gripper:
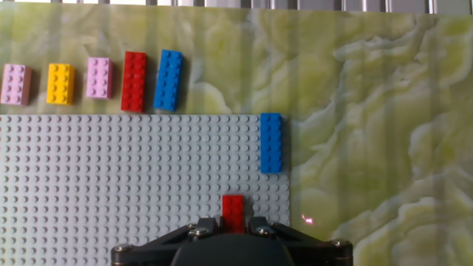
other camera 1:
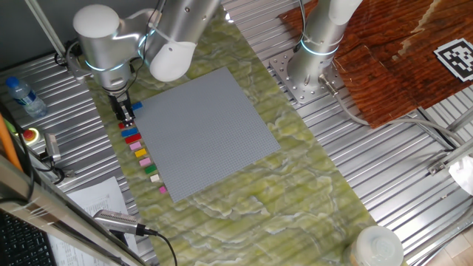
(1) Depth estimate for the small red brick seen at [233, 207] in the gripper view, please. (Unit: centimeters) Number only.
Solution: 25.8
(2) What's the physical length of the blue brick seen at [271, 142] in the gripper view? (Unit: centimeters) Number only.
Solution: 4.7
